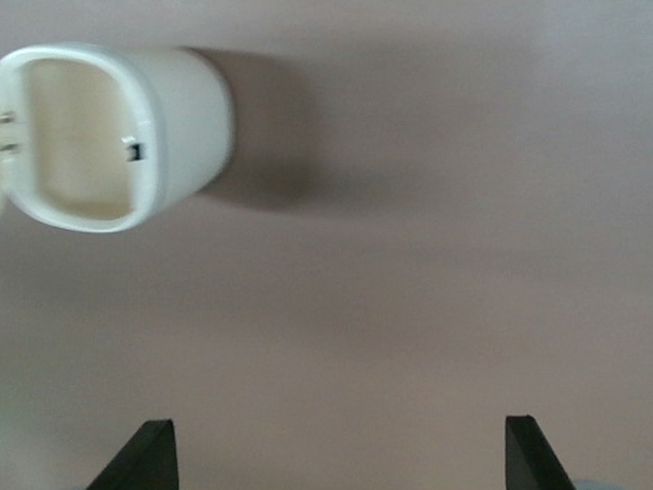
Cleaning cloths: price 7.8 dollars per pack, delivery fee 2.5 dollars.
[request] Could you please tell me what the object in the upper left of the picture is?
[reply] A white open container
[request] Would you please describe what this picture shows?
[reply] A white, rounded container lies open at the upper left of a plain greyish surface, casting a shadow to its right, with two dark gripper tips at the bottom edge.
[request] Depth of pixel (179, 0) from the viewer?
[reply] about 48 centimeters
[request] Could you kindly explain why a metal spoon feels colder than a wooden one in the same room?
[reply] Metal conducts heat away from your hand faster than wood does.
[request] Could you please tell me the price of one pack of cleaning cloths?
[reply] 7.8 dollars
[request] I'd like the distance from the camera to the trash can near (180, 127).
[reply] about 41 centimeters
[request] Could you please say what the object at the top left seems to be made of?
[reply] Plastic, it seems
